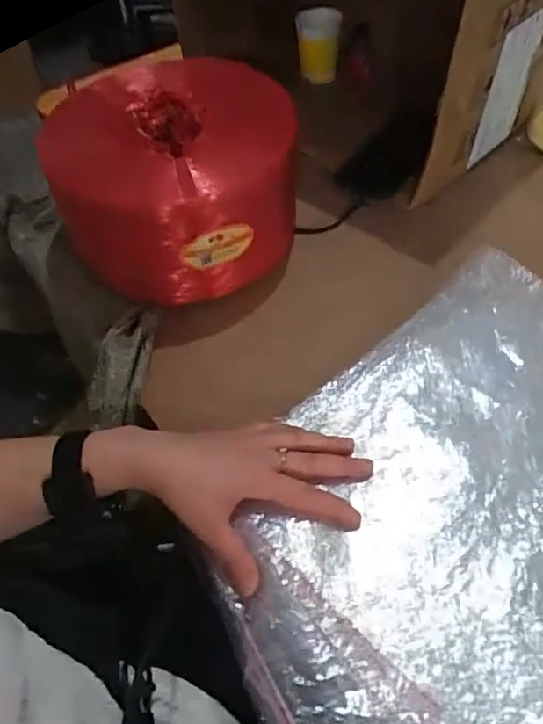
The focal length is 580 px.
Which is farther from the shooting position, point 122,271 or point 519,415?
point 122,271

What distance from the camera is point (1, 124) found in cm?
63.3

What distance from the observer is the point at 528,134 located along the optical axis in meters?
0.775

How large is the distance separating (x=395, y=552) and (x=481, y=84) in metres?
0.505

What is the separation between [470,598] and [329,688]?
0.379ft

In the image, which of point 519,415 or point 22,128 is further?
point 22,128

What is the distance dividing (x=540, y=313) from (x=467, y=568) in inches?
10.71

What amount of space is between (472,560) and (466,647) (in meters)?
0.062

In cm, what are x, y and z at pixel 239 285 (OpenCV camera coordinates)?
(-3.3, -7.8, 59.0)

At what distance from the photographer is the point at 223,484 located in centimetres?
44.2

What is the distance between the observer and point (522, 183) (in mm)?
758

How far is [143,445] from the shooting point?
1.427ft

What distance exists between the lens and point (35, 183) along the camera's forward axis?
2.126 ft

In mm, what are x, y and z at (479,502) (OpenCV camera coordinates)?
(163, 110, 454)

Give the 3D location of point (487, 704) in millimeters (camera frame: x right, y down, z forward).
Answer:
(136, 215, 364)

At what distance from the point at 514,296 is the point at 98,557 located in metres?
0.466

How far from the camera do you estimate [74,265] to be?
61.8 centimetres

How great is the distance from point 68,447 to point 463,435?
0.326 meters

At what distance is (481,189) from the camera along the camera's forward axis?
750 mm

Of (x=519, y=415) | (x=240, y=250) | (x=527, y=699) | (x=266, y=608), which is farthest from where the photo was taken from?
(x=240, y=250)

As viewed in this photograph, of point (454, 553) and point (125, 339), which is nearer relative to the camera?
point (454, 553)

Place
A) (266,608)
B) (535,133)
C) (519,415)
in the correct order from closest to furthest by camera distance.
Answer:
(266,608) → (519,415) → (535,133)

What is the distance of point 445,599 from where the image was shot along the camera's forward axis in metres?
0.408
